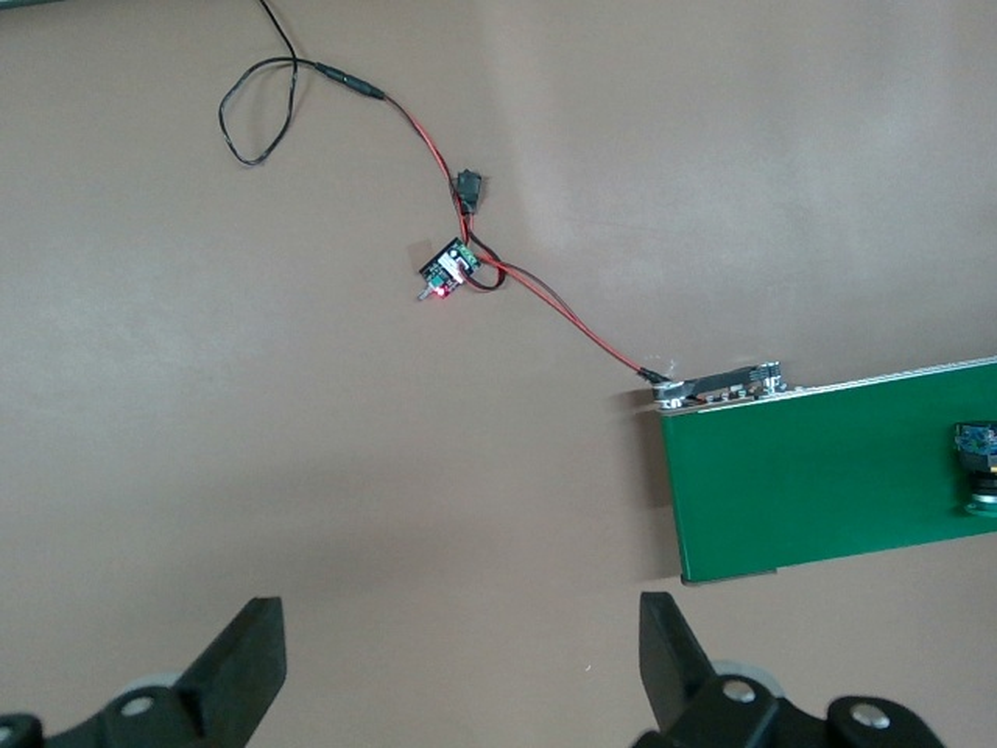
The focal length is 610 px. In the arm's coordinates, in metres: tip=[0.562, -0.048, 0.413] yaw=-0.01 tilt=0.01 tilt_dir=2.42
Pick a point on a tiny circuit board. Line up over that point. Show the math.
Tiny circuit board: pixel (444, 273)
Going straight down, the gripper lands at: (495, 409)
Gap right in the image ≈ -0.045 m
Gap up in the image ≈ 0.130 m
Image right, in the arm's axes = (cos(yaw), sin(yaw)) = (cos(-0.01), sin(-0.01)) = (1.000, -0.010)
Image up, in the arm's axes = (-sin(yaw), cos(yaw)) = (0.010, 1.000)
Move = gap right * image right + gap up * image up = -0.045 * (1.000, -0.010) + 0.130 * (0.010, 1.000) = (-0.044, 0.130) m
Goal = tip + move = (0.562, -0.048) + (-0.044, 0.130) = (0.518, 0.082) m
Distance to move = sqrt((-0.044)^2 + 0.130^2) = 0.137 m
Already lined up (within 0.02 m)? 0.137 >= 0.02, so no
